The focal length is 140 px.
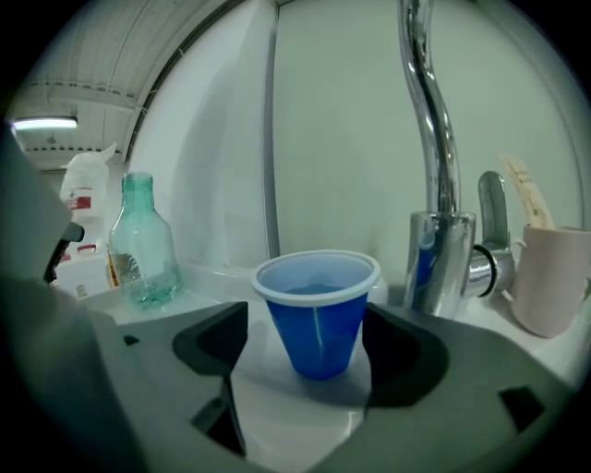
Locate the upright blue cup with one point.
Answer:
[319,309]

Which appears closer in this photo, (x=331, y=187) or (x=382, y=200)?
(x=382, y=200)

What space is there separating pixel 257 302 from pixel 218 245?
12.7cm

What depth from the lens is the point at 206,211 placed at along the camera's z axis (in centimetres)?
23.5

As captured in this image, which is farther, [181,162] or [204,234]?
[181,162]

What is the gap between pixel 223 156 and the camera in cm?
20.9

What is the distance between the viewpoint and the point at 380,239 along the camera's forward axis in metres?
0.244

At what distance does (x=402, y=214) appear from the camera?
0.224 meters

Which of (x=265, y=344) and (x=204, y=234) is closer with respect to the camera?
(x=265, y=344)

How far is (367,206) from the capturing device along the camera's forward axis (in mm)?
248

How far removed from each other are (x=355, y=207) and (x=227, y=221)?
23.5 centimetres

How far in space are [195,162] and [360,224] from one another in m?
0.377

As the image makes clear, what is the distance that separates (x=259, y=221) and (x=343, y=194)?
7.09 inches

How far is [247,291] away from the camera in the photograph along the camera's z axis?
182 mm

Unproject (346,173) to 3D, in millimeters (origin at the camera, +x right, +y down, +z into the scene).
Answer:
(97, -123, 256)

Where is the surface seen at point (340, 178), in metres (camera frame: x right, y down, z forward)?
(0.085, -0.113, 0.262)

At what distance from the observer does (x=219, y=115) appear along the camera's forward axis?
20.4 centimetres

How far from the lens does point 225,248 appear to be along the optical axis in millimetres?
219
